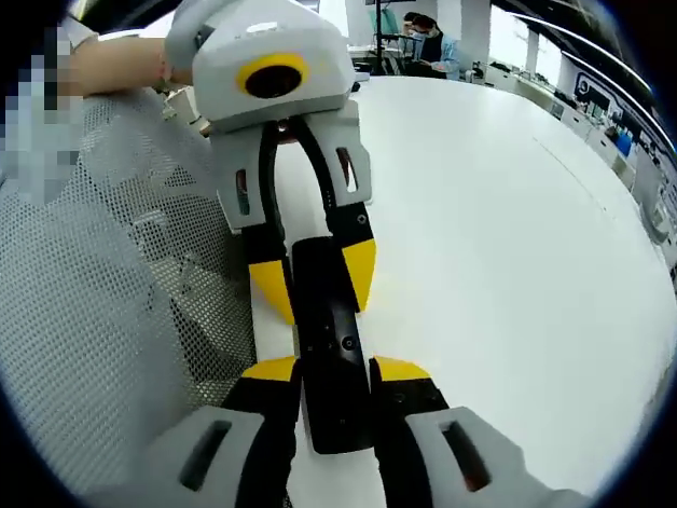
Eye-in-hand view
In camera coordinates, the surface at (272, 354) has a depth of 15.0cm.
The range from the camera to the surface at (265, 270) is 13.6cm.
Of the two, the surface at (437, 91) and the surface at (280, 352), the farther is the surface at (437, 91).
